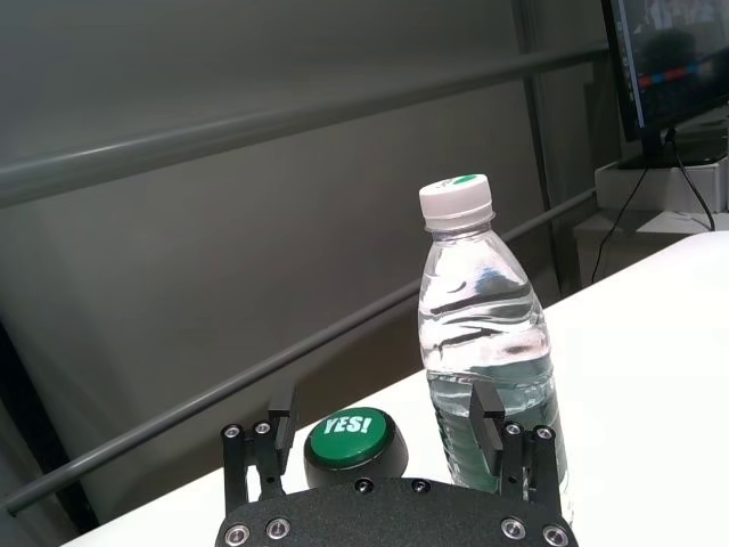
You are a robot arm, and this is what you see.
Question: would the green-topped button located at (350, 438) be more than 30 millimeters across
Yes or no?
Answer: yes

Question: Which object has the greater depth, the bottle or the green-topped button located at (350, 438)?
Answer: the green-topped button

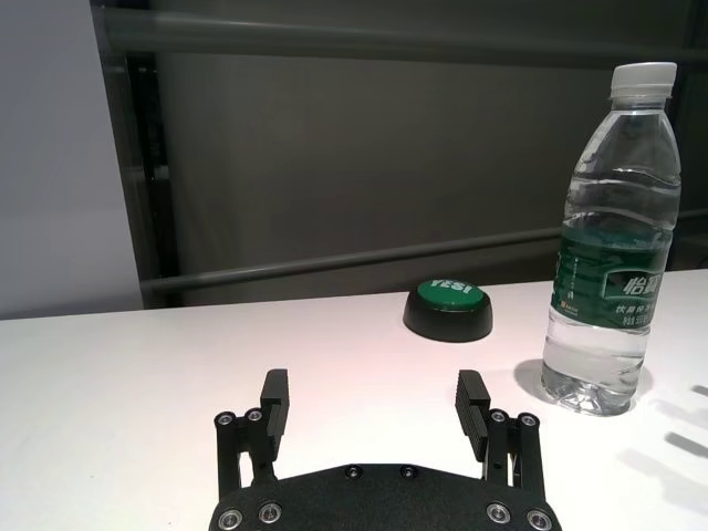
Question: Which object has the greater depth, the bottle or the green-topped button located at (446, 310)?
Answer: the green-topped button

